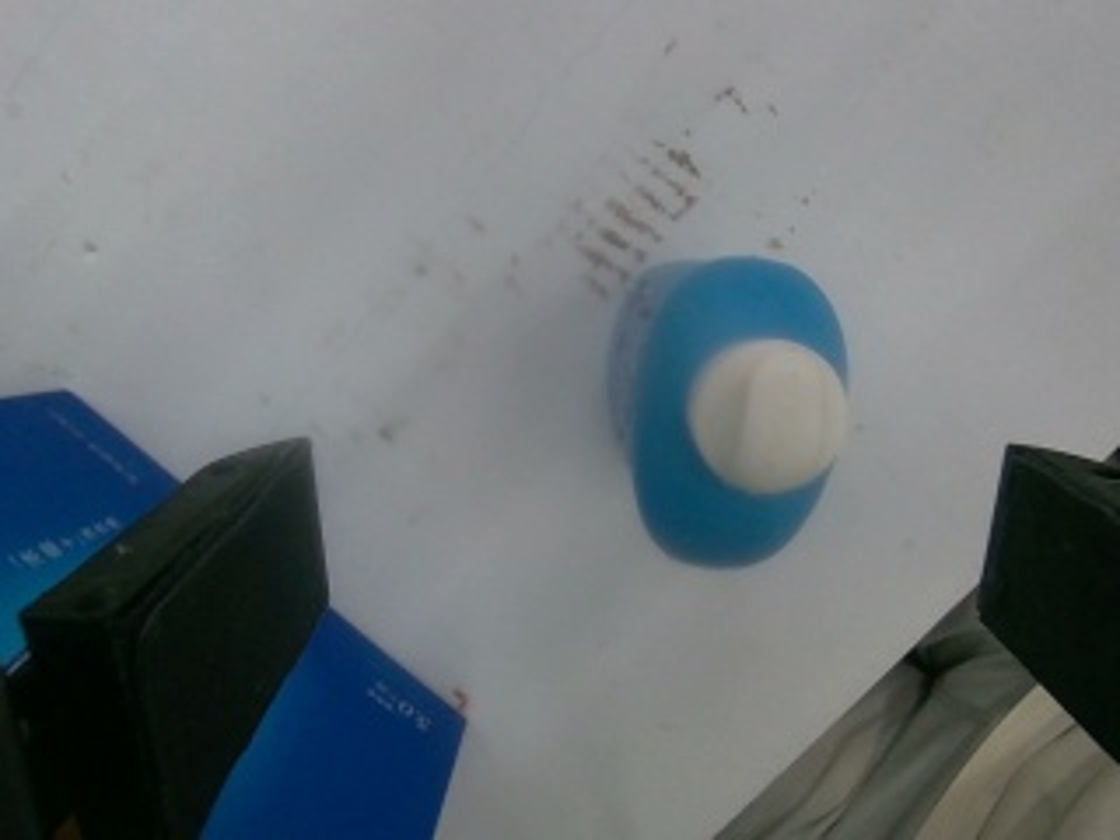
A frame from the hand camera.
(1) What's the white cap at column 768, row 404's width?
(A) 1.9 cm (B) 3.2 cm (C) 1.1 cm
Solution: (B) 3.2 cm
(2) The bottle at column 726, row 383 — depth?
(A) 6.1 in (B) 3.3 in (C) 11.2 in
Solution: (A) 6.1 in
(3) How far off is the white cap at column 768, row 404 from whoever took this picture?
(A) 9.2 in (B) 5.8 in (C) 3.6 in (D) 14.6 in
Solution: (B) 5.8 in
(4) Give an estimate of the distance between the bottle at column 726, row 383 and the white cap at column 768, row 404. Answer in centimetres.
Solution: 1.0 cm
